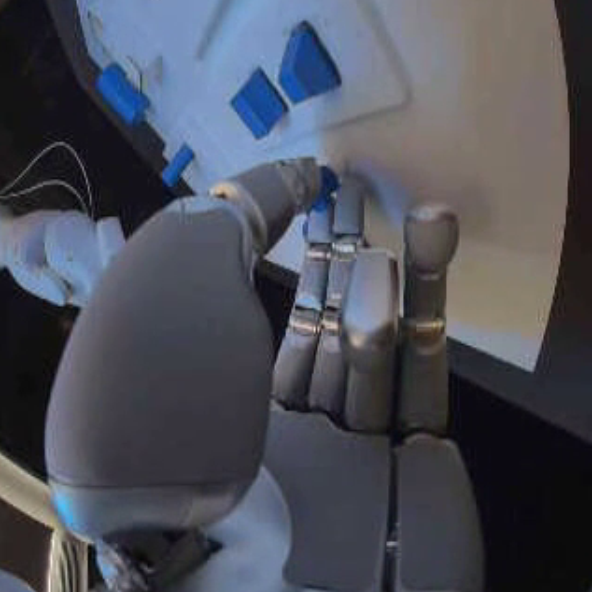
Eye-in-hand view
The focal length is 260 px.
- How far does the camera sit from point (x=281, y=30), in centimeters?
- Approximately 7.3 centimeters
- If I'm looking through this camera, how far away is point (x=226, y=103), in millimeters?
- Approximately 134 millimeters
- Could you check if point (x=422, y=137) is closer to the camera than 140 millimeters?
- Yes
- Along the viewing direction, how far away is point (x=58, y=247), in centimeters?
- Approximately 22.1 centimeters
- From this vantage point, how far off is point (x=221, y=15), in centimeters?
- Approximately 8.0 centimeters
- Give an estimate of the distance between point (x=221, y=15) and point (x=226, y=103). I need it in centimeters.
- Approximately 5.5 centimeters
